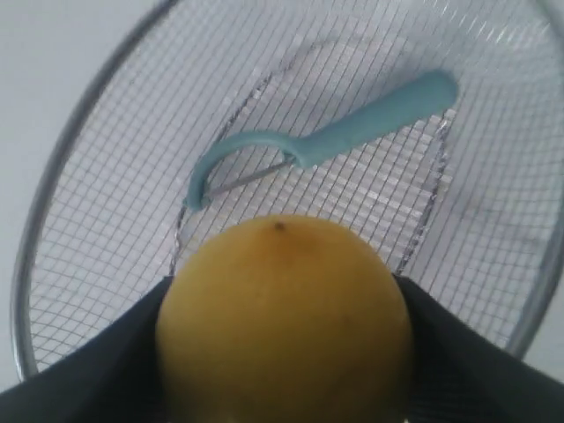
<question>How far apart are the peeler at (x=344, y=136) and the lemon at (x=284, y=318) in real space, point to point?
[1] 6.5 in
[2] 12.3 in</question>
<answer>[1]</answer>
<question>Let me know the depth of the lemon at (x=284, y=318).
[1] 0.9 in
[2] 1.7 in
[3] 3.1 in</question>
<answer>[3]</answer>
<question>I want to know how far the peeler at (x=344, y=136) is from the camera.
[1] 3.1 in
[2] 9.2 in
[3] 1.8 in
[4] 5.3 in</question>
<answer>[2]</answer>
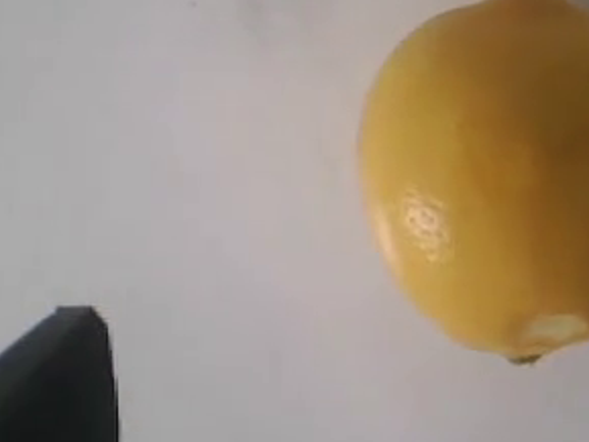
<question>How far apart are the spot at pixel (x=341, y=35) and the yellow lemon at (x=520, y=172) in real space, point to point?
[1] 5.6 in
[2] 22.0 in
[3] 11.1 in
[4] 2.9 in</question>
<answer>[4]</answer>
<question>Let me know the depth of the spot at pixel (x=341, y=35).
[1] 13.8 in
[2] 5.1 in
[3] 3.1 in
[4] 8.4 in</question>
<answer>[4]</answer>
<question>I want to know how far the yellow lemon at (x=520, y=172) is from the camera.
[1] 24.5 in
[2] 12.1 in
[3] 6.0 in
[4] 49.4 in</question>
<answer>[3]</answer>
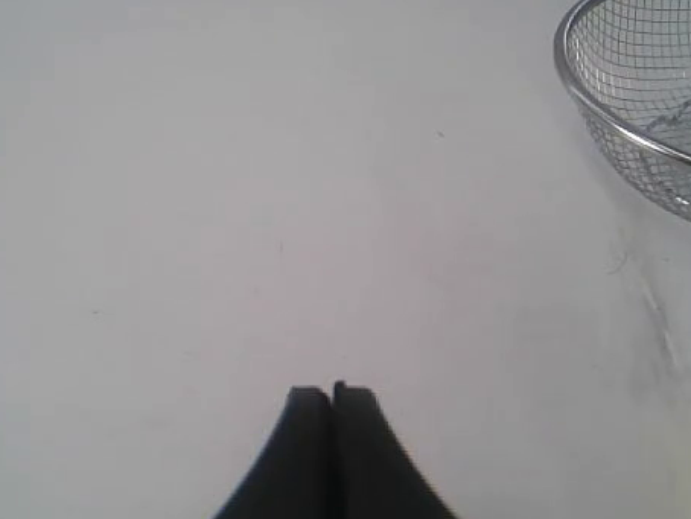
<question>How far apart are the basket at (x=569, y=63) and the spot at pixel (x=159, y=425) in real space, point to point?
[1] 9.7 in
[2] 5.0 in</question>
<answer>[1]</answer>
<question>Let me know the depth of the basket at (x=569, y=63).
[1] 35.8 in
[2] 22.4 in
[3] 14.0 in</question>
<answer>[3]</answer>
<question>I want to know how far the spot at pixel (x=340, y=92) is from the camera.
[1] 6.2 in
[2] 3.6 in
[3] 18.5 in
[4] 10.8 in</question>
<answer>[3]</answer>
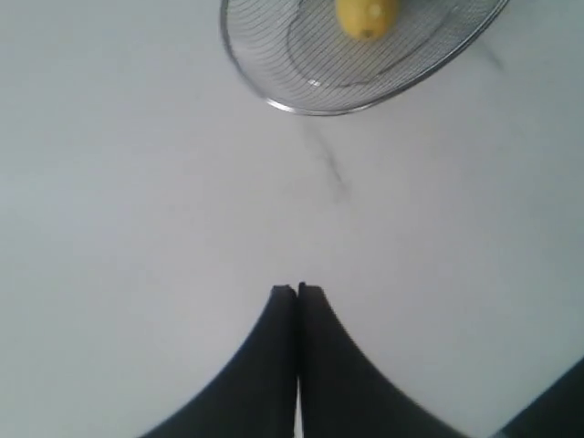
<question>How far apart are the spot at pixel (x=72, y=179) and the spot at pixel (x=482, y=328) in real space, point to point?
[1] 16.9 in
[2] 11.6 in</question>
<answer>[1]</answer>
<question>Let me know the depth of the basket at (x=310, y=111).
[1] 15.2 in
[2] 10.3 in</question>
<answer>[1]</answer>
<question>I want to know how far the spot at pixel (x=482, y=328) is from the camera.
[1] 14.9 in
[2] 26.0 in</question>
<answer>[1]</answer>
